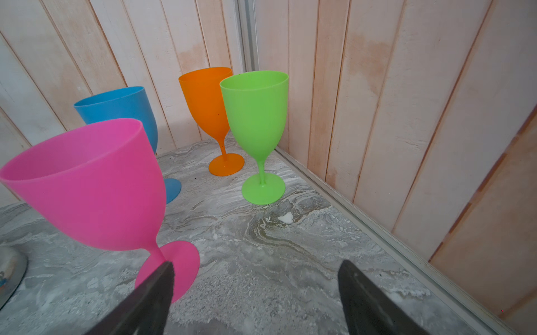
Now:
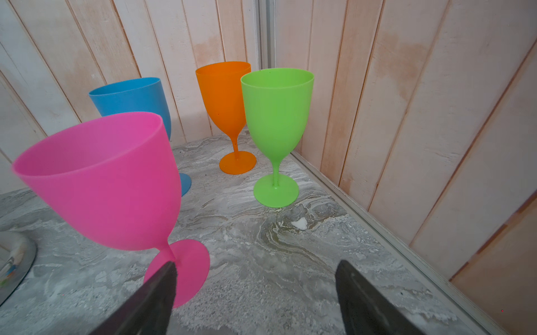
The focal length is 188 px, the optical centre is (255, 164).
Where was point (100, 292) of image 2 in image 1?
[92, 297]
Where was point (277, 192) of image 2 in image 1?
[265, 190]
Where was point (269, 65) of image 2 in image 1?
[253, 69]
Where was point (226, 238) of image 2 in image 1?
[216, 236]
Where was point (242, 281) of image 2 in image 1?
[231, 275]
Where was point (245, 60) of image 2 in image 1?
[228, 65]
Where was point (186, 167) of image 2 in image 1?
[176, 172]
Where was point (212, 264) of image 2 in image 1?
[202, 262]
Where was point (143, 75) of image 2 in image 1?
[129, 85]
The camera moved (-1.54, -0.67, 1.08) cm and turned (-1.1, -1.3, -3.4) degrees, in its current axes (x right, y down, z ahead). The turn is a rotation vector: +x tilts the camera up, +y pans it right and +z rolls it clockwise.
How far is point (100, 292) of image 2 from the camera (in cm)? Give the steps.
In image 1: (92, 297)
Lens distortion: small, but non-square pixels can throw off triangulation
Estimated depth ≈ 21.0 cm
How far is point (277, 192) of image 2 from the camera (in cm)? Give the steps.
In image 1: (265, 190)
Lens distortion: small
With the camera's turn undone = (265, 190) rotated by (1.1, 1.3, 3.4) degrees = (268, 187)
Disparity in x = 268 - 277 = -9 px, too small to triangulate
Estimated depth ≈ 30.1 cm
